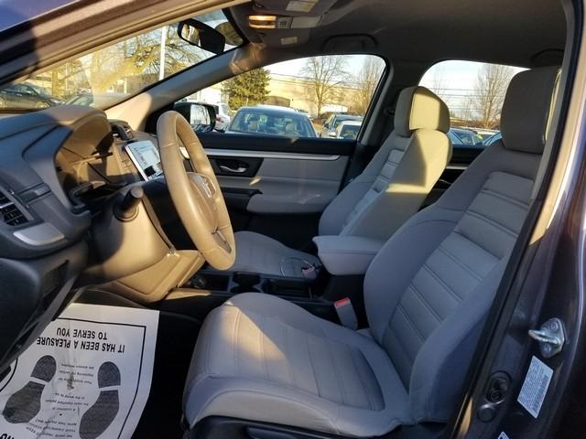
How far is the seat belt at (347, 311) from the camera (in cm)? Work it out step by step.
Edges: (342, 298), (354, 329)
Real span ~ 9.8 cm
Apparent span = sqrt((354 - 342)**2 + (329 - 298)**2) = 33 px
Focal length ~ 440 px
Distance from the camera = focal length * real span / apparent span = 440 * 9.8 / 33 = 130.7 cm
